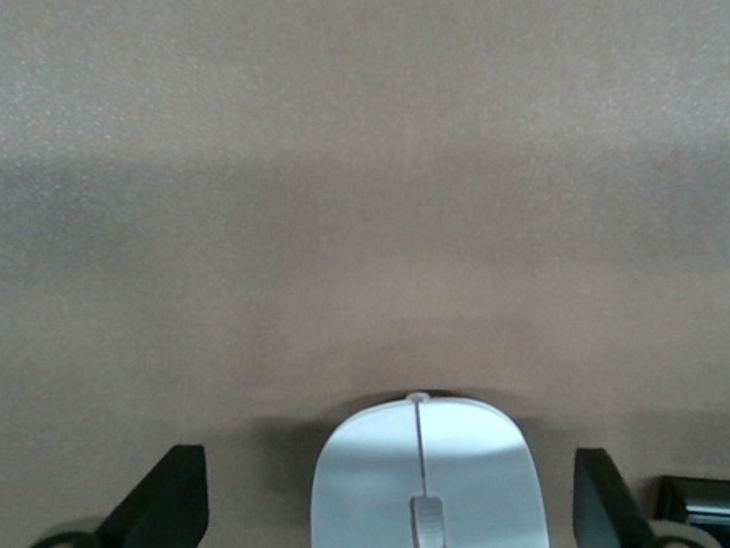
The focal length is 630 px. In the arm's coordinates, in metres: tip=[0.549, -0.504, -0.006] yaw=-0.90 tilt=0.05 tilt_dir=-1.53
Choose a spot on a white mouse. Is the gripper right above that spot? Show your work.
White mouse: at (425, 524)
Where the gripper would land: (390, 484)
Gap right in the image ~ 0.008 m
Gap up in the image ~ 0.001 m
Image right, in the arm's axes = (cos(yaw), sin(yaw)) = (cos(-0.90), sin(-0.90)) = (0.622, -0.783)
Image up, in the arm's axes = (-sin(yaw), cos(yaw)) = (0.783, 0.622)
Move = gap right * image right + gap up * image up = 0.008 * (0.622, -0.783) + 0.001 * (0.783, 0.622) = (0.006, -0.006) m
Goal = tip + move = (0.549, -0.504) + (0.006, -0.006) = (0.555, -0.510) m
Distance to move = sqrt(0.006**2 + (-0.006)**2) = 0.008 m
Lined up (within 0.02 m)? 0.008 < 0.02, so yes
